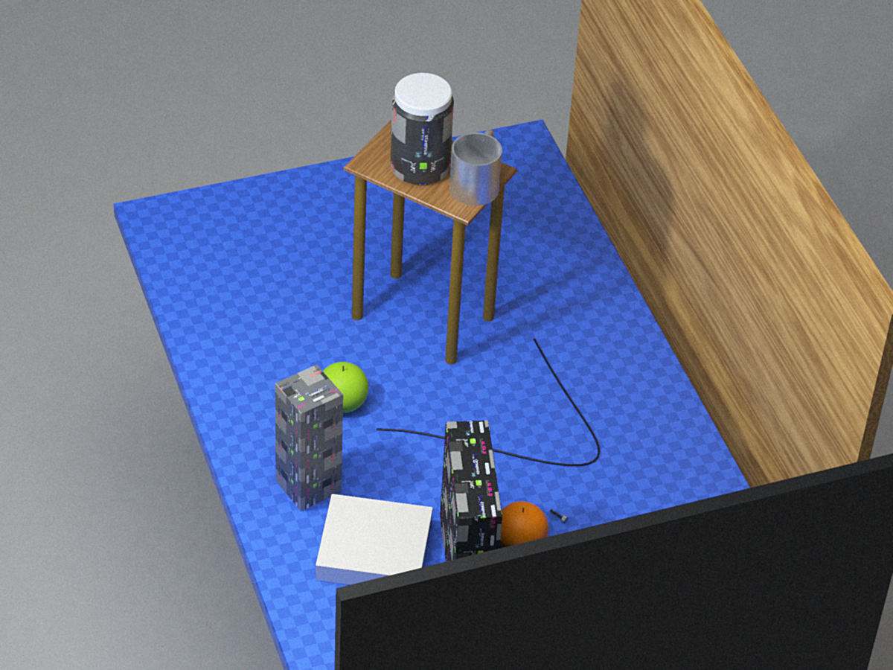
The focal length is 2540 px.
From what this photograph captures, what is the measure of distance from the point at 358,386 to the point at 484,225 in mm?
471

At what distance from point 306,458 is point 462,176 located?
0.463 meters

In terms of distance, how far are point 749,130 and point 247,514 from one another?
906mm

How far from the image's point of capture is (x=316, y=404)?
3543 mm

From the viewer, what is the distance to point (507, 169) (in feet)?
12.309

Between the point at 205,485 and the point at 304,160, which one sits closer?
the point at 205,485

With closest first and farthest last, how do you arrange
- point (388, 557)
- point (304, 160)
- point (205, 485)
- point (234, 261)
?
point (388, 557)
point (234, 261)
point (205, 485)
point (304, 160)

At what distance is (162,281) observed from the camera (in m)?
3.998

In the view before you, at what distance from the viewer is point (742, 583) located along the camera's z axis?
3.250m

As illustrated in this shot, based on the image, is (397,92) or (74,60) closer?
(397,92)

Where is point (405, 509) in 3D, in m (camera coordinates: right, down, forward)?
(-0.058, 0.250, 3.644)

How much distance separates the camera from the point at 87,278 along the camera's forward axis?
16.713 feet

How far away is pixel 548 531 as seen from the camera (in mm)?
3618

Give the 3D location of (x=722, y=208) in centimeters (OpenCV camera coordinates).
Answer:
(40.9, -18.8, 377.5)

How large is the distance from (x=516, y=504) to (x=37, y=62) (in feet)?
7.673

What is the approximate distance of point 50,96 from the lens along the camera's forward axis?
548.2cm

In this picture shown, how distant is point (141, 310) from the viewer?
198.37 inches
